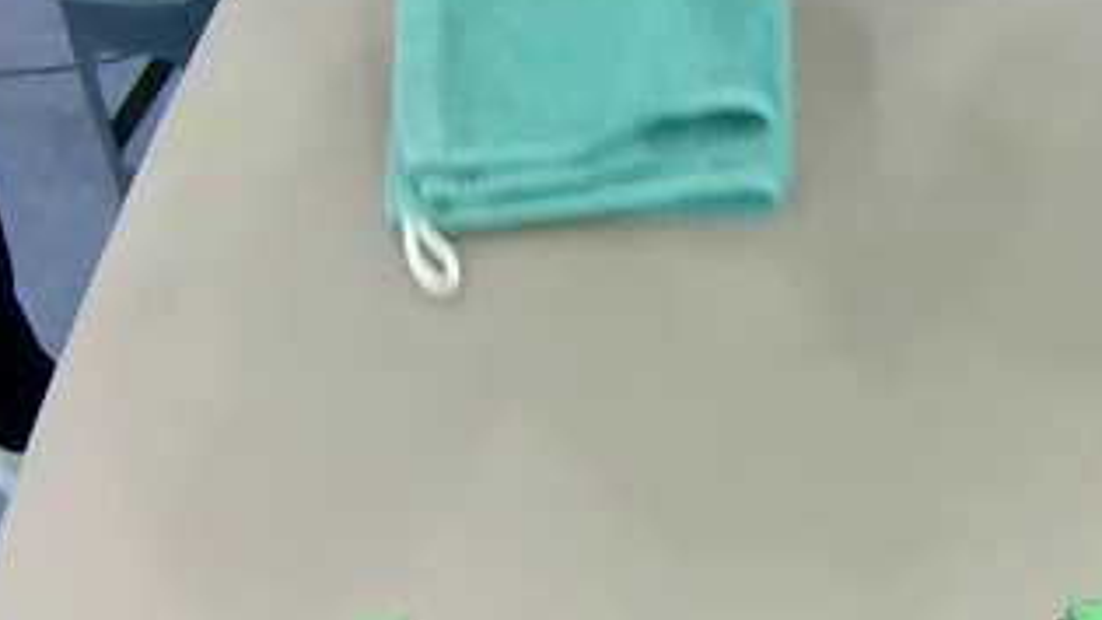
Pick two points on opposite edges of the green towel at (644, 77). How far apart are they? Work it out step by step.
Physical size ~ 16.6 cm
Edge pixels: (397, 77), (788, 77)
Size in the image = 788 - 397 = 391 px
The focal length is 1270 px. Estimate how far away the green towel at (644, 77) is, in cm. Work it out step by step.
Distance from the camera = focal length * physical size / size in the image = 1270 * 16.6 / 391 = 53.9 cm
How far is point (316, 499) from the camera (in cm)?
44.3
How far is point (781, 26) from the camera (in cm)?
53.7
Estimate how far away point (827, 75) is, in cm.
55.9
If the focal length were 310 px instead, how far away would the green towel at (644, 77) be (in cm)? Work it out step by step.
Distance from the camera = focal length * physical size / size in the image = 310 * 16.6 / 391 = 13.2 cm
